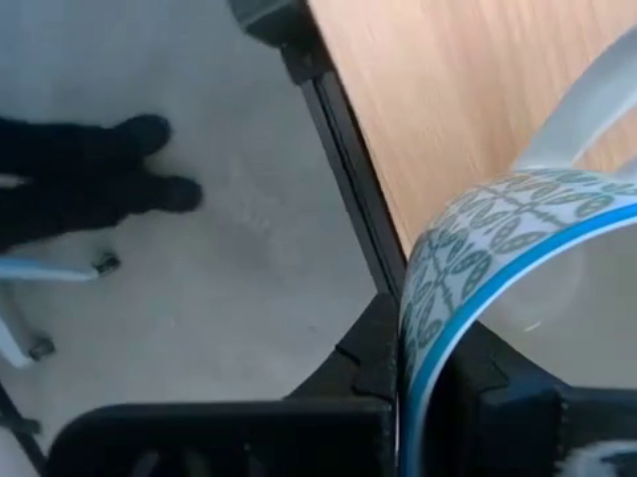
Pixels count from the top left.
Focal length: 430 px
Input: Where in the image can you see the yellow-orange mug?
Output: no yellow-orange mug visible
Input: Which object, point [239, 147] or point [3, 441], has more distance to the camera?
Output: point [3, 441]
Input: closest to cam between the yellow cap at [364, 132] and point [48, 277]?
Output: not in the image
